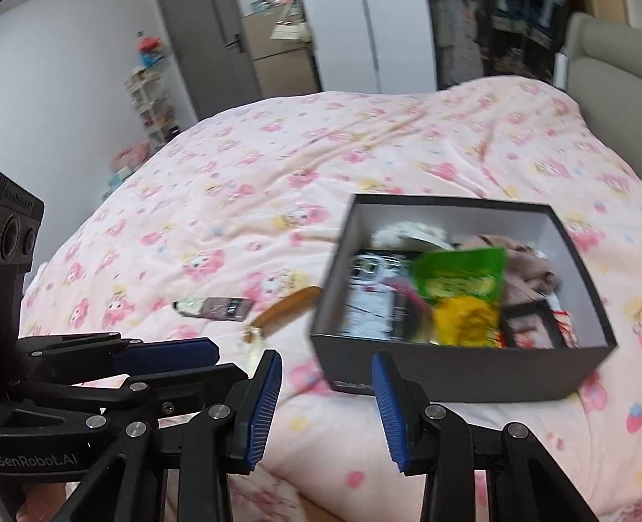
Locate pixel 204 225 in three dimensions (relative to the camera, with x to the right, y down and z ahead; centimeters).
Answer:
(-25.1, -7.9, 58.2)

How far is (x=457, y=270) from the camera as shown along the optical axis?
278mm

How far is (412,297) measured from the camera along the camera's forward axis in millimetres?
314

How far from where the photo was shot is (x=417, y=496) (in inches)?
6.88

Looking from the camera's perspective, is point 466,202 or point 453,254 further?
point 466,202

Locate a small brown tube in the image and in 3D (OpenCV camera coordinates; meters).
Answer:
[216, 308], at (-0.158, 0.070, 0.407)

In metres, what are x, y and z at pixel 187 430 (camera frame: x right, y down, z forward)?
(-0.038, 0.047, 0.065)

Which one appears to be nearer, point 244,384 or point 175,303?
point 244,384

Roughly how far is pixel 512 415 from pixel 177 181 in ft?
3.226

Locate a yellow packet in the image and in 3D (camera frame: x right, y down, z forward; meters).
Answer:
[467, 320], at (0.134, 0.053, 0.235)

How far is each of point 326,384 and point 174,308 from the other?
0.955ft

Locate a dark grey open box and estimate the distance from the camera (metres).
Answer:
(450, 373), 0.217 metres

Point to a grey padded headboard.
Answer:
(632, 71)

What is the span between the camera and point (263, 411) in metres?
0.083

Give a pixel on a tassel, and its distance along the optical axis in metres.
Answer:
(290,308), 0.380 metres

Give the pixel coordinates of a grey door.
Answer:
(209, 43)

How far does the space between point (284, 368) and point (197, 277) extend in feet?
0.841

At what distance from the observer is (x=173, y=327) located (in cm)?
39.7

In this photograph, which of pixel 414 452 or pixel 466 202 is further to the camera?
pixel 466 202

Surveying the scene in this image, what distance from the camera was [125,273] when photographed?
1.663 ft

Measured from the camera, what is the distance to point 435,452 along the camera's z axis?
0.059 metres

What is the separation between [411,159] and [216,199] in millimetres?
471

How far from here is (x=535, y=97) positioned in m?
0.662
